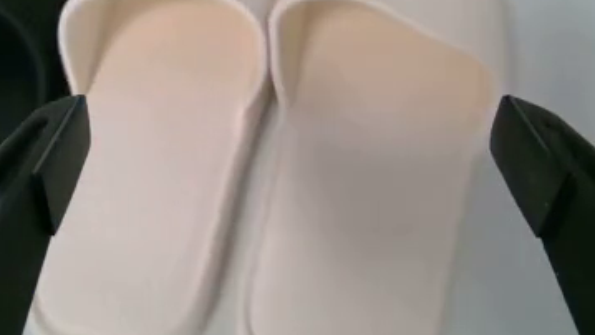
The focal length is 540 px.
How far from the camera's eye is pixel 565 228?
102 mm

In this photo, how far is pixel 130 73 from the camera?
27.0 cm

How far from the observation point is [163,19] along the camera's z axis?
0.28 metres

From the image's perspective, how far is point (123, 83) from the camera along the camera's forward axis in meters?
0.27

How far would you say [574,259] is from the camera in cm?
9.9

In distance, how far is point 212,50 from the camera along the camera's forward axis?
0.27 meters

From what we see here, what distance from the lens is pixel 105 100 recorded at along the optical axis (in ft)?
0.87

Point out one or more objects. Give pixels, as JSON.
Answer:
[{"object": "white slippers", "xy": [368, 174]}]
